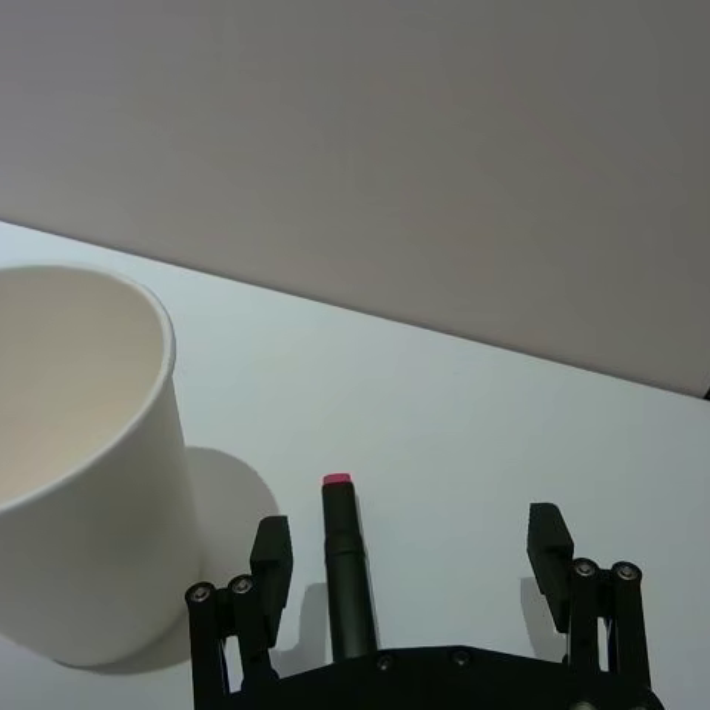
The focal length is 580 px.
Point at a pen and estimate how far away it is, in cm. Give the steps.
Pixel: (346, 570)
Edges: (326, 569), (367, 564)
Size in pixels = √((367 − 326)² + (569 − 564)²) = 41 px
Real size ≈ 1.6 cm
Depth = focal length × real size / size in pixels = 580 × 1.6 / 41 = 22.6 cm
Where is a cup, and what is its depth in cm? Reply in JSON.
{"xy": [46, 445], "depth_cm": 20.1}
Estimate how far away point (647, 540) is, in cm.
25.5
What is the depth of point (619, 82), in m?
0.22
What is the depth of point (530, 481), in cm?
27.0
